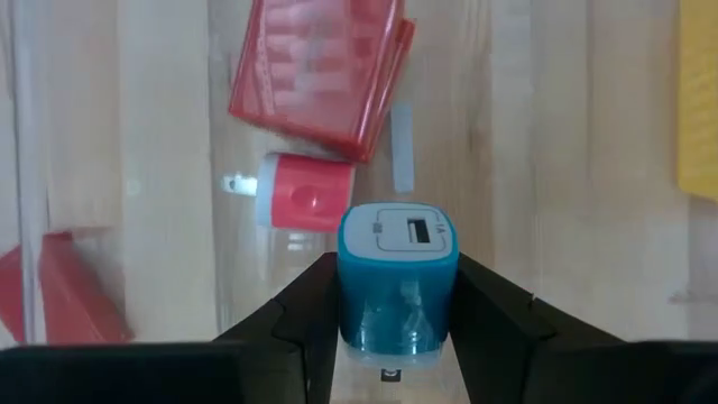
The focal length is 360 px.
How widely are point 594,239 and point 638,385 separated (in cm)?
16.0

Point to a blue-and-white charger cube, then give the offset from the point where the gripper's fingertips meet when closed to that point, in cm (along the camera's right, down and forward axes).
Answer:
(395, 279), offset (-0.3, -0.2, -2.8)

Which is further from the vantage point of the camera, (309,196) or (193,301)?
(193,301)

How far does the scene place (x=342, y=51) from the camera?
116 millimetres

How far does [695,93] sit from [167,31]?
23.6cm

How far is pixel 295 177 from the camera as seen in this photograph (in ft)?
0.458

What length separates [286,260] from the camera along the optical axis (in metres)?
0.179

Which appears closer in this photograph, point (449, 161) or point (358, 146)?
point (358, 146)

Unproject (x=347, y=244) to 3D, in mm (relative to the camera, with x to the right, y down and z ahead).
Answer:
(-3, 9, 86)

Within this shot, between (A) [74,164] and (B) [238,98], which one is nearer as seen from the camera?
(B) [238,98]

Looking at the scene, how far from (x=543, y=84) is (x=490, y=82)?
25 mm

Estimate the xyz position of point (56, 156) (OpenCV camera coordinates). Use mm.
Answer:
(-152, -24, 179)

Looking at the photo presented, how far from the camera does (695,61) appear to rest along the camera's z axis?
146 mm

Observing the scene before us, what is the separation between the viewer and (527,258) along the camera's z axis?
17.7 centimetres

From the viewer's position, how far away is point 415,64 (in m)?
0.176

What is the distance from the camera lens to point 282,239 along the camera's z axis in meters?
0.179

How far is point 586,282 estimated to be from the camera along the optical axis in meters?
0.176

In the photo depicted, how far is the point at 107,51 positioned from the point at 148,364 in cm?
19.9
